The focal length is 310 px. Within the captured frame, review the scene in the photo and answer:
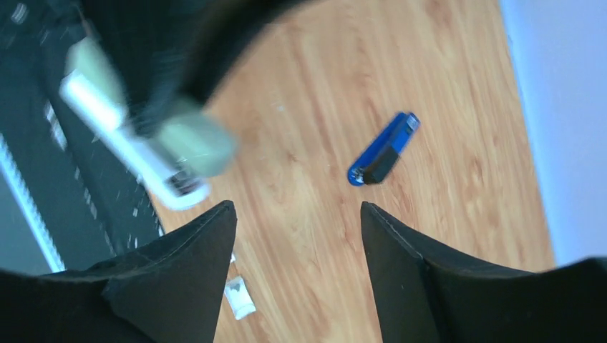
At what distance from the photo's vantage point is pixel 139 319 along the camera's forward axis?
61 mm

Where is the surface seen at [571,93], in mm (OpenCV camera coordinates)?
(502, -142, 563)

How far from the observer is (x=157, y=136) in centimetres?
16.2

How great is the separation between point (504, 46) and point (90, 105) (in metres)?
0.717

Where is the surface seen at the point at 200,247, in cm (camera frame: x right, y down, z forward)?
(-3.0, 2.4, 9.3)

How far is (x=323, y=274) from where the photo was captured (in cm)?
49.7

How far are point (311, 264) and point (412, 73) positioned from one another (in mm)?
372

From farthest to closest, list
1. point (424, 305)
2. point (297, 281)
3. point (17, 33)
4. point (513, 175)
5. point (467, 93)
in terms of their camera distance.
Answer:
point (513, 175) > point (467, 93) > point (297, 281) > point (17, 33) > point (424, 305)

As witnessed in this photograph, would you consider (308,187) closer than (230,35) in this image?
No

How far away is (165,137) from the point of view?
0.524 feet

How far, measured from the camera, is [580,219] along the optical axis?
2.054 feet

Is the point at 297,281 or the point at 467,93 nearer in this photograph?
the point at 297,281

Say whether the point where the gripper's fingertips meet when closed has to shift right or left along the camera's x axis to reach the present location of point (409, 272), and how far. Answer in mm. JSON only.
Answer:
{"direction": "right", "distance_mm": 34}

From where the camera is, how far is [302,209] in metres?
0.481

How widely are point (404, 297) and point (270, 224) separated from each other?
39.1 centimetres

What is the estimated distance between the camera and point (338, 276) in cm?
50.6

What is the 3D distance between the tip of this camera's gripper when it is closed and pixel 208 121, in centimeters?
6.6

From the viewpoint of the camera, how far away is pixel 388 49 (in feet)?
1.707

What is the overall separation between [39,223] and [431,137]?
1.957 feet

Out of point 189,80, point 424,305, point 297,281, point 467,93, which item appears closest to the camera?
point 424,305

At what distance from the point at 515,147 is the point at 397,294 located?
0.685 metres

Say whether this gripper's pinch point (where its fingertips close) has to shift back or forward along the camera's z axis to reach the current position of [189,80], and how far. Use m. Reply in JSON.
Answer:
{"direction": "forward", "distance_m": 0.023}

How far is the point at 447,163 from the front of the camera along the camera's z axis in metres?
0.571

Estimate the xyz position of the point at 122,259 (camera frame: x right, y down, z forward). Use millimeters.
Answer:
(-46, 23, 79)

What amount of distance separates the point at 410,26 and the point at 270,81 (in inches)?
10.83

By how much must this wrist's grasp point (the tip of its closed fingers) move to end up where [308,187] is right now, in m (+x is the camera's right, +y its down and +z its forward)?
(0.018, 0.010, 0.333)

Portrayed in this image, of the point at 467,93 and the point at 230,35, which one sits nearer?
the point at 230,35
